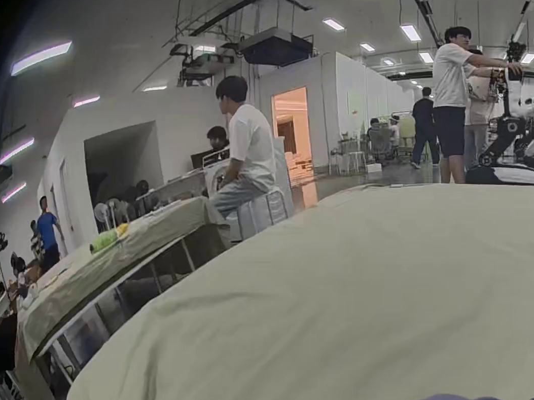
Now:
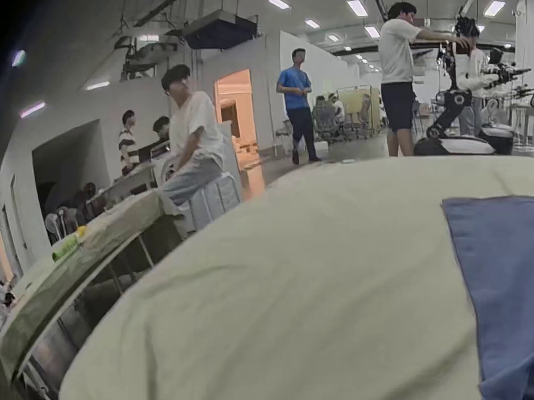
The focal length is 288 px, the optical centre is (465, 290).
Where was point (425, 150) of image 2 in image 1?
[477, 178]
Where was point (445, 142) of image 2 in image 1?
[497, 170]
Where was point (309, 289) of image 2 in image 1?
[324, 336]
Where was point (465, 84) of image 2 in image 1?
[518, 112]
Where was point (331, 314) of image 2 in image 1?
[342, 373]
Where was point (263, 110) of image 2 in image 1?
[319, 128]
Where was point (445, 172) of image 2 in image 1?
[495, 202]
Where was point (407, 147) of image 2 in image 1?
[459, 174]
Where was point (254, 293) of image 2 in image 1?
[266, 330]
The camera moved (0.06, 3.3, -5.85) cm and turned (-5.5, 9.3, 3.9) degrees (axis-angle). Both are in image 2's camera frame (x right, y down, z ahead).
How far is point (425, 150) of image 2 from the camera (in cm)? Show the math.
In image 1: (477, 178)
Lens distortion: too large to triangulate
Depth by eye ≈ 231.2 cm
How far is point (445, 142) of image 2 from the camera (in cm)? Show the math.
In image 1: (497, 170)
Lens distortion: too large to triangulate
Depth by eye ≈ 230.3 cm
